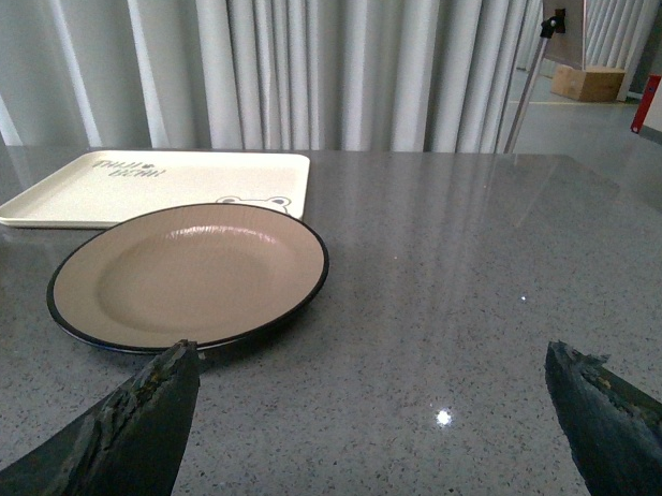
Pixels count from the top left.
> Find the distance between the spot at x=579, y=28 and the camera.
101.2 centimetres
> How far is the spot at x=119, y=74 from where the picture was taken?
76.1 centimetres
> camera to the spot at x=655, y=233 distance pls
53.0 centimetres
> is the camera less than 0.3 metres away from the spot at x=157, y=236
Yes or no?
no
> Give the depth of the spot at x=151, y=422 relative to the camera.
7.7 centimetres
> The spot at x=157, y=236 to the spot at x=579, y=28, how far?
108.6 centimetres
